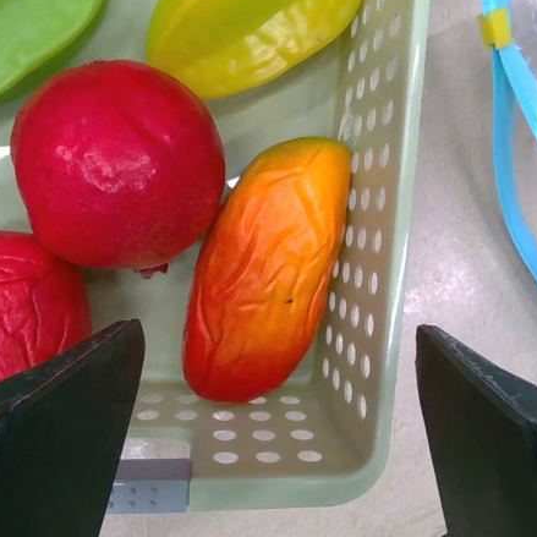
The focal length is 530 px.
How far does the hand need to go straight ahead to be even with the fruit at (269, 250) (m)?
About 0.048 m.
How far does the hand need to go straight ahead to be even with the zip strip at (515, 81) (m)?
About 0.106 m.
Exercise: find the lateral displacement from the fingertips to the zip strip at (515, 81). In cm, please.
9.1 cm to the right.
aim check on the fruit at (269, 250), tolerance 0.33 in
No.
